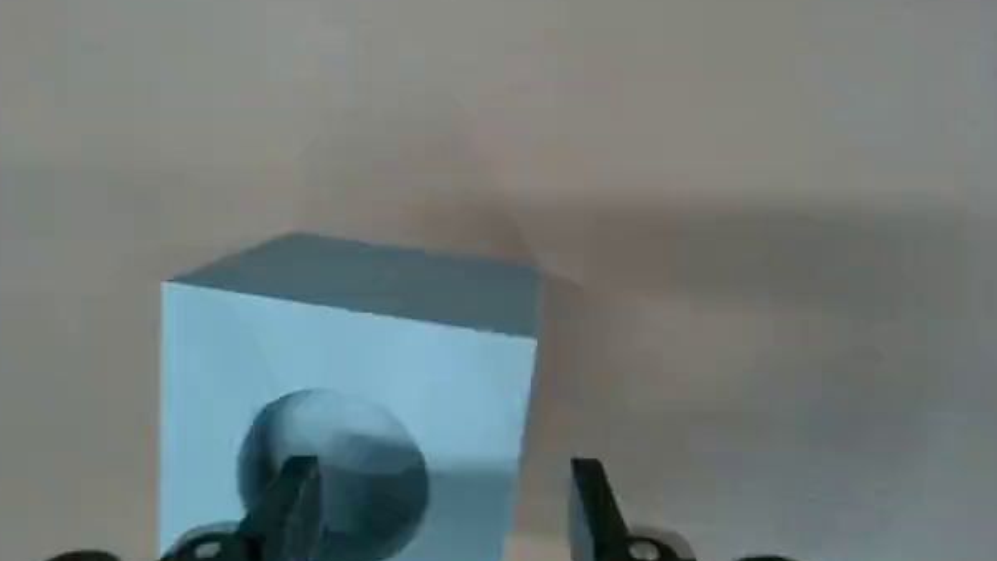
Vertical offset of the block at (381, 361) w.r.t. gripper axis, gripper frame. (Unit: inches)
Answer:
up by 1.2
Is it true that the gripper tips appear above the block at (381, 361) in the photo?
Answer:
no
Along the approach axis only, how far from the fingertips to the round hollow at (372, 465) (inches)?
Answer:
0.4
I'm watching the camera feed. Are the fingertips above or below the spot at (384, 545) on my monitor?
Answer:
above
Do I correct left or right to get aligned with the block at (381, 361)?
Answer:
left
